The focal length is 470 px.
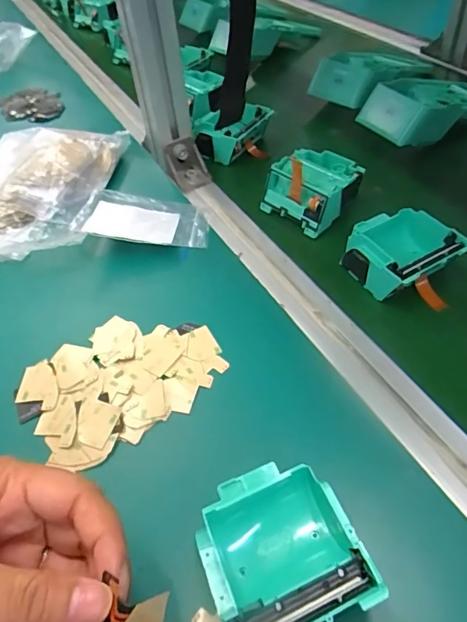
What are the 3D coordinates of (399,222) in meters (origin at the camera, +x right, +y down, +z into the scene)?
(0.142, -0.076, 0.394)

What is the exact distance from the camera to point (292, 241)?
1.452 ft

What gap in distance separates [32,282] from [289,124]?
1.220ft

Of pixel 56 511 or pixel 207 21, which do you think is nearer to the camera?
pixel 56 511

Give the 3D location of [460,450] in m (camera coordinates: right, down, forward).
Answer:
(0.138, 0.085, 0.290)

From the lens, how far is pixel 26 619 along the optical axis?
17.9cm

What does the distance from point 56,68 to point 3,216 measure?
42.6cm

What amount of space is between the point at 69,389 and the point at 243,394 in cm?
12.3

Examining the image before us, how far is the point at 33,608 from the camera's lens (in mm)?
180

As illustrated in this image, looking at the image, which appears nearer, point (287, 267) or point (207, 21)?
point (287, 267)

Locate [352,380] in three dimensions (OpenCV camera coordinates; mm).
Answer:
(83, 48, 330)

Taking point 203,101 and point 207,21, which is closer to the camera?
point 203,101

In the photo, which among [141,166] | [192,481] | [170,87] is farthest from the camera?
[141,166]

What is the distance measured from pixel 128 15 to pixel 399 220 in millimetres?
301

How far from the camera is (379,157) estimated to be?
1.650 feet

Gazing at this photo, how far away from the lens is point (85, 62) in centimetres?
76.1

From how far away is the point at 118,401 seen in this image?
0.33 m

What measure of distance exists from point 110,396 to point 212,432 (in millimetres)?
77

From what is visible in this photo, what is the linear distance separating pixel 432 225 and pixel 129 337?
260 mm

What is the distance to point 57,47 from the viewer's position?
81.4 centimetres

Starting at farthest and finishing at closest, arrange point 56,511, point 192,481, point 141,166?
point 141,166, point 192,481, point 56,511

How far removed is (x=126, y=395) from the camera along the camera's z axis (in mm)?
332

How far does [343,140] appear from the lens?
1.735 feet
